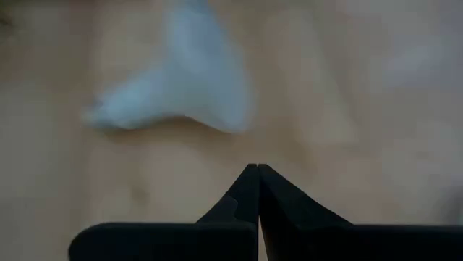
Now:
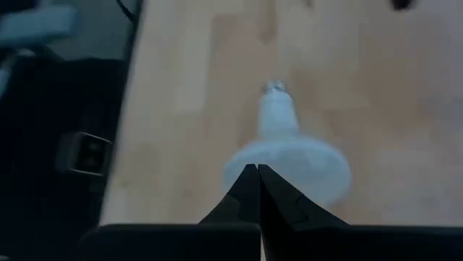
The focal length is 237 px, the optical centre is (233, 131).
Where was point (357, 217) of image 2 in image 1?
out of view
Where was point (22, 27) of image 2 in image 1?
out of view
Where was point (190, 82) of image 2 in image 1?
out of view
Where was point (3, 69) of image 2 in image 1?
out of view
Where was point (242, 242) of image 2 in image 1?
on the gripper
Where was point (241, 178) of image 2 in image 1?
on the gripper
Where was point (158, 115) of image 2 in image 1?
out of view
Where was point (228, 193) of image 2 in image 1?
on the gripper
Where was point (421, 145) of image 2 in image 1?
out of view
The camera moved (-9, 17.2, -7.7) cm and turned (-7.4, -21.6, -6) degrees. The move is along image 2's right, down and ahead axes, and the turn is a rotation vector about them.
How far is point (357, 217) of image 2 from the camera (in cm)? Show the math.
Same point in image 1: out of view, so can't triangulate
Depth by eye: about 19.0 cm
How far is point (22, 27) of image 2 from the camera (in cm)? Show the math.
Same point in image 1: out of view, so can't triangulate
Depth by eye: about 59.2 cm
